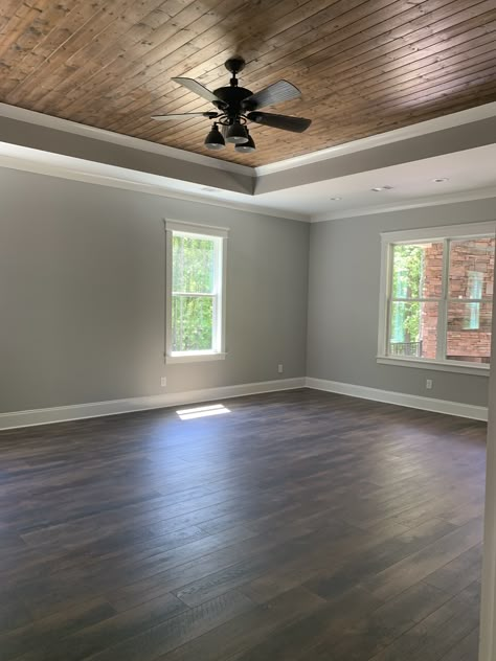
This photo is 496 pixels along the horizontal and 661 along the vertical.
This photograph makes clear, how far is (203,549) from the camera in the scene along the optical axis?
266 centimetres

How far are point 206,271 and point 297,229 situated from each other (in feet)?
5.99

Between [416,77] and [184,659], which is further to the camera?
[416,77]

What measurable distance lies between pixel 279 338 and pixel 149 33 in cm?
511

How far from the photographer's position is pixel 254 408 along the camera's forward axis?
6266 millimetres

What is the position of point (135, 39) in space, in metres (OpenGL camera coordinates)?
(-0.70, 1.82, -3.05)

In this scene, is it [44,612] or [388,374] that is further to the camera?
[388,374]

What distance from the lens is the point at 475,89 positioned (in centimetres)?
368

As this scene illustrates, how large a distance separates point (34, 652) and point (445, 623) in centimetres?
165

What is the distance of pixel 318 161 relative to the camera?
213 inches

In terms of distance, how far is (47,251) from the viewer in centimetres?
520

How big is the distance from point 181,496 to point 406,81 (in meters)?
3.37

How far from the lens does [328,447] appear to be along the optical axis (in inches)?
182

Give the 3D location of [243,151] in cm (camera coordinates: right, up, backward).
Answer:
(-4, 137, -374)

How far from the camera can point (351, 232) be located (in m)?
7.27

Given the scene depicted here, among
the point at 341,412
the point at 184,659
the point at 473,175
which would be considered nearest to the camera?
the point at 184,659

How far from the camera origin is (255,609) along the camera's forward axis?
214 centimetres

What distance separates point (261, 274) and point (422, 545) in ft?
16.4

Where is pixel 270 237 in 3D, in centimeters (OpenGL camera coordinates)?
(34, 139, -733)

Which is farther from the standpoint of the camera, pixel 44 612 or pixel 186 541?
pixel 186 541

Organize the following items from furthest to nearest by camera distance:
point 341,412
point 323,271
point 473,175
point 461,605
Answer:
point 323,271 → point 341,412 → point 473,175 → point 461,605

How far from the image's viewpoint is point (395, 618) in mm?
2088

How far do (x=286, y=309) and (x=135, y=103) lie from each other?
4.19m
